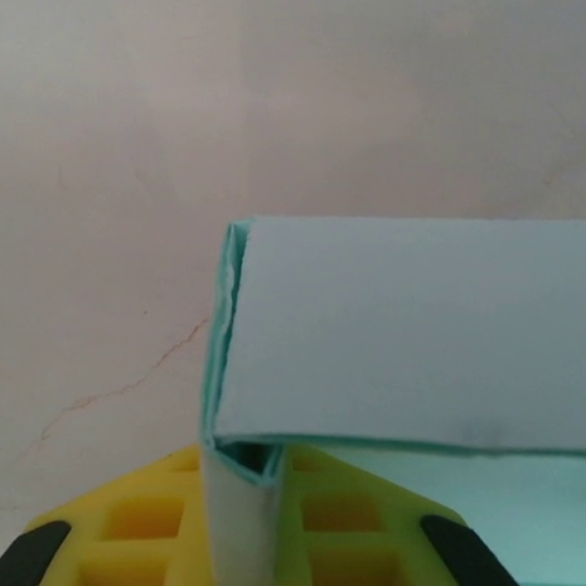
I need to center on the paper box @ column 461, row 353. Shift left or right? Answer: right
